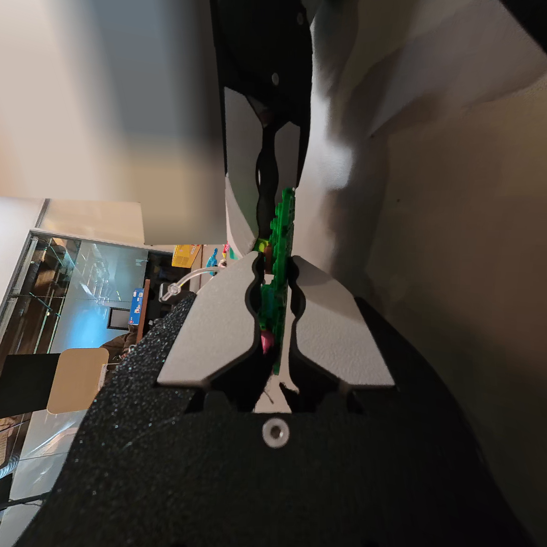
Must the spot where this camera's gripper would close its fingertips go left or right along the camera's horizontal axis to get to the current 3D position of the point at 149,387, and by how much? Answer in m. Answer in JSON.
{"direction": "left", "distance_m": 0.034}

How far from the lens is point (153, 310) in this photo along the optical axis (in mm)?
1674

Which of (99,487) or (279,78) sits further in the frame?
(279,78)

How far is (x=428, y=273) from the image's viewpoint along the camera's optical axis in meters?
0.10

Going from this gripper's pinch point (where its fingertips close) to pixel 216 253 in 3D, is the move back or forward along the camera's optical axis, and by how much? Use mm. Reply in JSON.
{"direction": "forward", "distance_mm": 329}

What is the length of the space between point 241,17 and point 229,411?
160 mm

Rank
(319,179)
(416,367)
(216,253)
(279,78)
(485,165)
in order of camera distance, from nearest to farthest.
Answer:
(416,367) → (485,165) → (279,78) → (319,179) → (216,253)

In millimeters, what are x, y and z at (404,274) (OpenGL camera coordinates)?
(66, 0, -115)

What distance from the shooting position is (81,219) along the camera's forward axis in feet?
11.94

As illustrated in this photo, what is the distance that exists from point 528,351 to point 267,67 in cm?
16.7

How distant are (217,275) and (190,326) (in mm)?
31

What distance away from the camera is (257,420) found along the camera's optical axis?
0.169ft

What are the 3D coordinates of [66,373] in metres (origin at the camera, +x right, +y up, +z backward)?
(-1.177, -0.568, -1.305)

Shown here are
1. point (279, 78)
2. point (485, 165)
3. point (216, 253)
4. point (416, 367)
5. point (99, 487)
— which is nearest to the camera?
point (99, 487)

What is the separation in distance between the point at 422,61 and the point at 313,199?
0.325 feet

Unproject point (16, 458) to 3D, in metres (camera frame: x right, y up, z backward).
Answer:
(-2.872, -2.069, -2.569)

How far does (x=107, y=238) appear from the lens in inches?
147.24

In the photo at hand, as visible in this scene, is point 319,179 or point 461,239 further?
point 319,179

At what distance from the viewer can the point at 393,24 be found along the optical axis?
0.465 feet

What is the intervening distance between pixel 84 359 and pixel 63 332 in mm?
2454

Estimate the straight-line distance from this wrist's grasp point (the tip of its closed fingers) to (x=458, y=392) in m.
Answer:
0.11

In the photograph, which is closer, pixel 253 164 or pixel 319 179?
pixel 253 164

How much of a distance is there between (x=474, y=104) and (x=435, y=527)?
142 millimetres

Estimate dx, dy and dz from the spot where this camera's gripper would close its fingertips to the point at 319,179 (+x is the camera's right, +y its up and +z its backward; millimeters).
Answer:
(38, 69, -46)

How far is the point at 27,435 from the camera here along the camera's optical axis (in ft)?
8.62

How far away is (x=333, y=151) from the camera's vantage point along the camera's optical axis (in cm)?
17.8

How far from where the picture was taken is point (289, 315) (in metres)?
0.20
